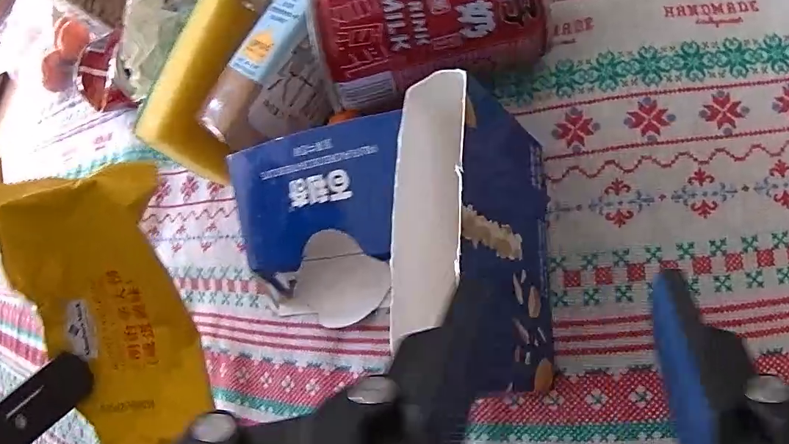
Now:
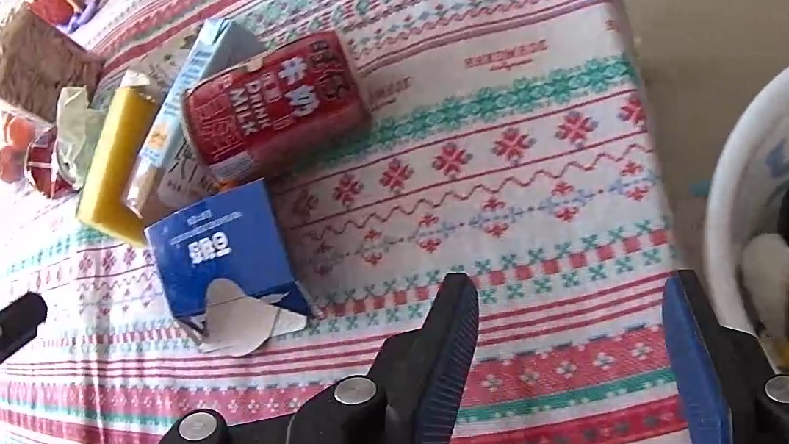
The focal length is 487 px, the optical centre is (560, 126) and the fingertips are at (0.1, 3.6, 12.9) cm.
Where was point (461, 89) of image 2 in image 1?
[660, 39]
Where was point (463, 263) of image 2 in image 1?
[662, 244]
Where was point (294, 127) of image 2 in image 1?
[458, 50]
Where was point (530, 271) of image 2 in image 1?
[741, 261]
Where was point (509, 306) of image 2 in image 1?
[715, 301]
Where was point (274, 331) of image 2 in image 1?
[385, 302]
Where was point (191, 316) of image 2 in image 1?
[276, 272]
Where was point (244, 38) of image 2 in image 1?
out of view
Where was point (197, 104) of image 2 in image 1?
[333, 3]
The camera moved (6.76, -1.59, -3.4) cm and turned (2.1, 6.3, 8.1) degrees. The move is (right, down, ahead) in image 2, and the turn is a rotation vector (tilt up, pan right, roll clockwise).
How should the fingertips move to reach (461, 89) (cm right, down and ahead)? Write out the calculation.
In image 1: (660, 39)
Lens distortion: small
Without the rotation = (660, 39) rotated by (-2.1, -6.3, -8.1) degrees = (593, 49)
Parallax in x = 593 − 461 = 132 px
Pixels from centre = 593 − 560 = 33 px
Depth = (focal length × move right − pixels from centre × move ahead) / parallax = (487 × 6.76 − 33 × (-3.4)) / 132 = (3292.12 − (-112.2)) / 132 = 3404.32 / 132 = 25.8 cm
Right of the camera = (x − centre x) × depth / focal length = (461 − 560) × 25.8 / 487 = -5.2 cm
Down from the camera = (y − centre y) × depth / focal length = (89 − 126) × 25.8 / 487 = -2.0 cm
Offset = (right, down, depth) − fingertips = (-5.2, -2.0, 25.8) − (0.1, 3.6, 12.9) = (-5.3, -5.6, 12.9) cm
Between the fingers? no
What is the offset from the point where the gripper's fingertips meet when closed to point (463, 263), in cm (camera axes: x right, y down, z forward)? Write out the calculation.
In image 1: (662, 244)
Lens distortion: small
Without the rotation = (662, 244) rotated by (-2.1, -6.3, -8.1) degrees = (625, 249)
Parallax in x = 625 − 463 = 162 px
Pixels from centre = 625 − 560 = 65 px
Depth = (focal length × move right − pixels from centre × move ahead) / parallax = (487 × 6.76 − 65 × (-3.4)) / 162 = (3292.12 − (-221)) / 162 = 3513.12 / 162 = 21.7 cm
Right of the camera ≈ -4.5 cm
Down from the camera ≈ 6.4 cm
Offset = (right, down, depth) − fingertips = (-4.5, 6.4, 21.7) − (0.1, 3.6, 12.9) = (-4.6, 2.8, 8.8) cm
Between the fingers? no
